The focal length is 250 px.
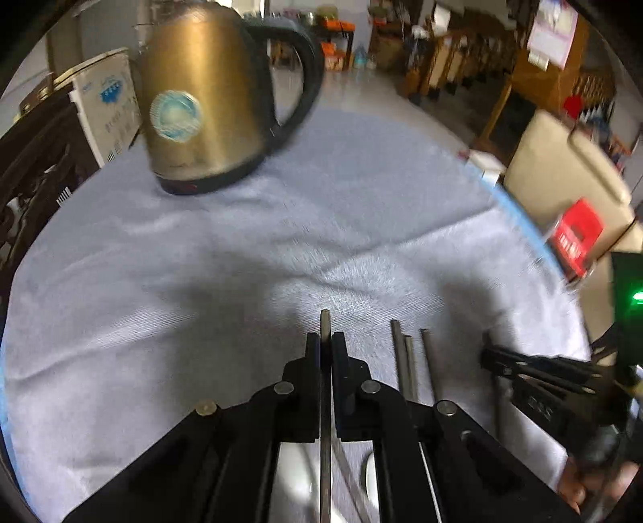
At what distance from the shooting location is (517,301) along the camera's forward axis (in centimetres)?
21.6

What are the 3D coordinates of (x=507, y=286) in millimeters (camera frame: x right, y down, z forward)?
(215, 12, 225)

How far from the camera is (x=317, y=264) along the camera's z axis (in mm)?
211

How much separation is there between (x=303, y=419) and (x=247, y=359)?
0.367ft

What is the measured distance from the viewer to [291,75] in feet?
7.75

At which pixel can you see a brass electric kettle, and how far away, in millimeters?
[205,97], 165 millimeters

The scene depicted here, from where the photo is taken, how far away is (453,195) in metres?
0.29

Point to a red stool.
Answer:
(575, 237)

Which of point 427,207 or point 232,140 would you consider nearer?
point 232,140

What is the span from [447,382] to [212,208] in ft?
0.90

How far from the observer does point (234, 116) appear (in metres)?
0.20

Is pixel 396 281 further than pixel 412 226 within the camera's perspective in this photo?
No

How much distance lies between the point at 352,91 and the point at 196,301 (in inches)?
113.14

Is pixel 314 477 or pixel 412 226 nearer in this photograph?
pixel 314 477

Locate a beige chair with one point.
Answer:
(563, 169)

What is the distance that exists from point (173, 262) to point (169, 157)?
117 millimetres

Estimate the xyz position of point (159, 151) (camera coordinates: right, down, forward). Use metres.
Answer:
(-0.175, -0.136, 0.200)

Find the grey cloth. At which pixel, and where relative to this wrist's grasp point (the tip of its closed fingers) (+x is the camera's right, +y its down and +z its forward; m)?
(241,250), offset (-0.071, -0.058, 0.082)

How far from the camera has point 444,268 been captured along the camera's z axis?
22.6 cm

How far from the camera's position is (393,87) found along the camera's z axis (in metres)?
2.54

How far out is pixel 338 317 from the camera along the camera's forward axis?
19.0 centimetres

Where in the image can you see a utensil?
[324,322]
